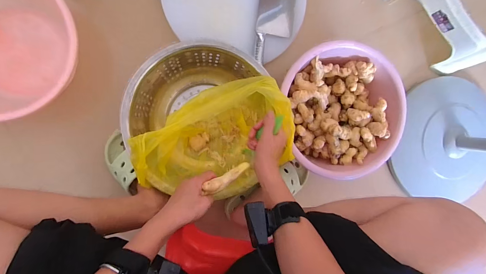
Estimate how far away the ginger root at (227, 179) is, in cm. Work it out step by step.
Opposite edges: (202, 191), (249, 166)
Real span: about 10.0 cm
Apparent span = sqrt((249 - 202)^2 + (191 - 166)^2) = 53 px
Focal length: about 240 px
Depth = focal length * real span / apparent span = 240 * 10.0 / 53 = 45.3 cm
